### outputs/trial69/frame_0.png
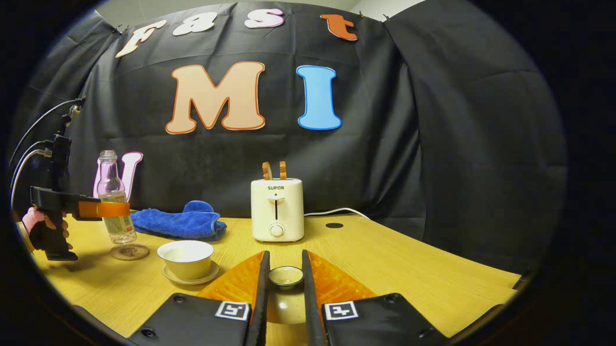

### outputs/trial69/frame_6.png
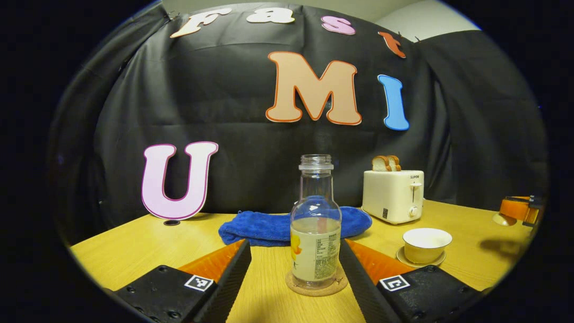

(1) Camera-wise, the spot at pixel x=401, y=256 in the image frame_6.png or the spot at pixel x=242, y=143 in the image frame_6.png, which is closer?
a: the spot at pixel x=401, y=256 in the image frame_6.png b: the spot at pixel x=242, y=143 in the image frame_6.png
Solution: a: the spot at pixel x=401, y=256 in the image frame_6.png
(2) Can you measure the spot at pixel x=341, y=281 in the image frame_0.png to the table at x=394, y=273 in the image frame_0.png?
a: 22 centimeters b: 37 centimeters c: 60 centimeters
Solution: a: 22 centimeters
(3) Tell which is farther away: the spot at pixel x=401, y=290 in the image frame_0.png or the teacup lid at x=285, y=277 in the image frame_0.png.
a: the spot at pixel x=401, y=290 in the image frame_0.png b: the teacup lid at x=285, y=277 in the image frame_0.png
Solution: a: the spot at pixel x=401, y=290 in the image frame_0.png
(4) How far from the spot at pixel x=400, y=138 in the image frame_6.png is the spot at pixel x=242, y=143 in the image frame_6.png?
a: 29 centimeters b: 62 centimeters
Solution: b: 62 centimeters
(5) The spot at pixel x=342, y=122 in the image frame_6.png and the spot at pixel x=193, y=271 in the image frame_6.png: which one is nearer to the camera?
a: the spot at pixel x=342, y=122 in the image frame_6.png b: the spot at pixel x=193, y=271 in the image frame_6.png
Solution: b: the spot at pixel x=193, y=271 in the image frame_6.png
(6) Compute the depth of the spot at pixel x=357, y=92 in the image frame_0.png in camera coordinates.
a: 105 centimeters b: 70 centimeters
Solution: b: 70 centimeters
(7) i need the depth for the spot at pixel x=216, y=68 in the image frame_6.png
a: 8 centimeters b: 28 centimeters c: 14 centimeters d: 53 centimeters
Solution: d: 53 centimeters
